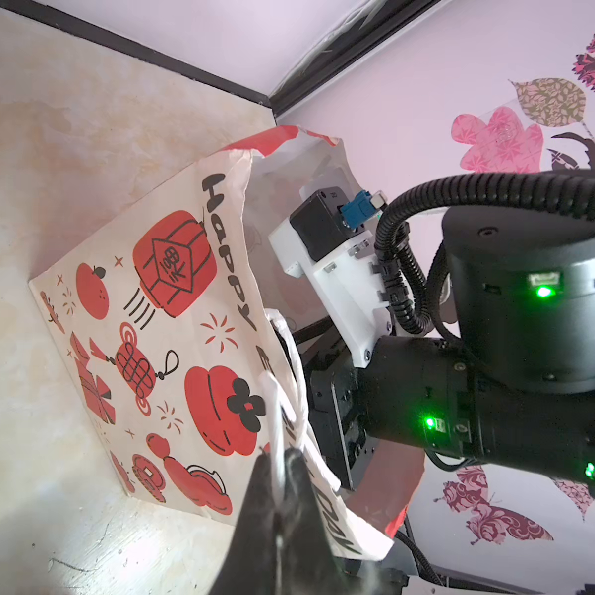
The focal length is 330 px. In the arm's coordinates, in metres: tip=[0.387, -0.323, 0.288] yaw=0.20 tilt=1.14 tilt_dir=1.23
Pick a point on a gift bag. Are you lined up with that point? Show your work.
Gift bag: pixel (165, 330)
Where the gripper would land if lowered straight down: (7, 457)
Gap right in the picture ≈ 0.023 m
Gap up in the picture ≈ 0.066 m
Picture right, in the arm's axes = (cos(yaw), sin(yaw)) = (cos(0.20), sin(0.20)) = (0.980, 0.199)
Picture up, in the arm's axes = (-sin(yaw), cos(yaw)) = (-0.199, 0.980)
Move = gap right · picture right + gap up · picture up = 0.023 · (0.980, 0.199) + 0.066 · (-0.199, 0.980) = (0.009, 0.069) m
Target = tip + move = (0.387, -0.323) + (0.009, 0.069) = (0.396, -0.254) m
Length of the move = √(0.009² + 0.069²) = 0.070 m
Lined up (within 0.02 m)? 0.070 ≥ 0.02, so no
